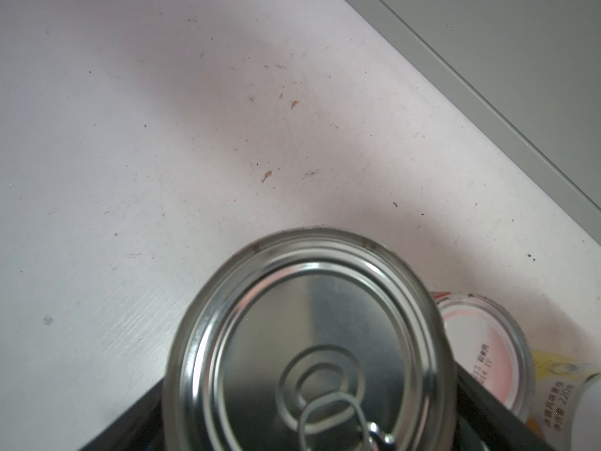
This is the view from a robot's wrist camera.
lateral delta fingertips to the pink-white lid @ (482, 343)
Answer:
Right 3.2 in
In gripper-forward terms, how far away is the pink-white lid @ (482, 343) from the tips?
Answer:
Approx. 0.9 in
